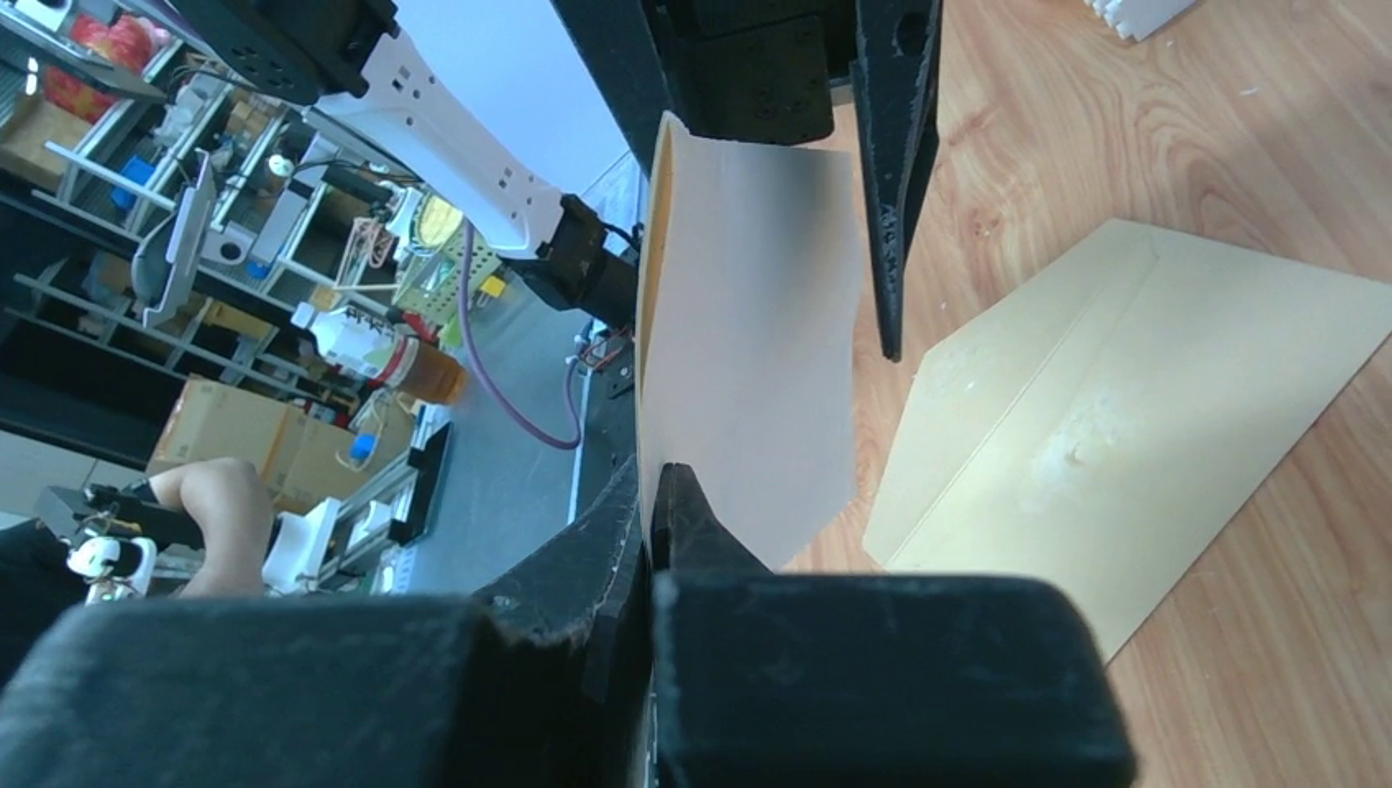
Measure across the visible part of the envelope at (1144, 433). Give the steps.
Real span ≈ 15.5 cm
Endpoints: (996, 306), (1235, 511)
Span in pixels = √((1235 - 996)² + (511 - 306)²) = 315 px
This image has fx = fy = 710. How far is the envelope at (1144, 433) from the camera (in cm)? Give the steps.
Depth = focal length · real span / span in pixels = 710 · 15.5 / 315 = 34.9 cm
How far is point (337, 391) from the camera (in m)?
4.591
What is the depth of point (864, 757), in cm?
2.9
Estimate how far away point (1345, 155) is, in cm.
29.9
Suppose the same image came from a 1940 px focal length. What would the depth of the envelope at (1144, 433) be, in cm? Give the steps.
Depth = focal length · real span / span in pixels = 1940 · 15.5 / 315 = 95.5 cm
